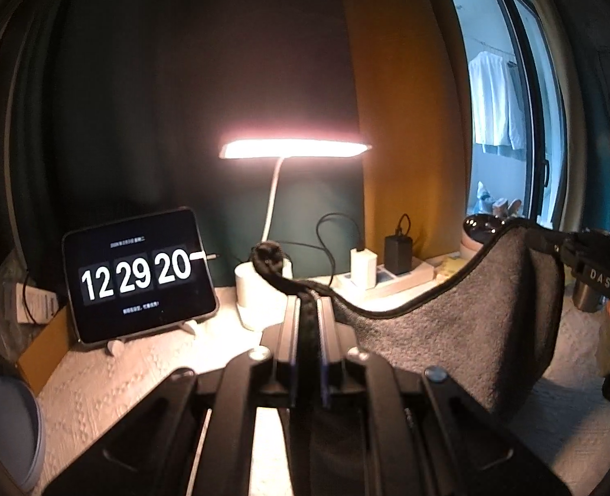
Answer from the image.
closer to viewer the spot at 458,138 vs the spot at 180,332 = spot at 180,332
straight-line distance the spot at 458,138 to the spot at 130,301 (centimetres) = 66.6
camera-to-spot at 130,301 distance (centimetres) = 30.4
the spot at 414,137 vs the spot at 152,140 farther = spot at 414,137
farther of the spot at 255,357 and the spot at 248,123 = spot at 248,123
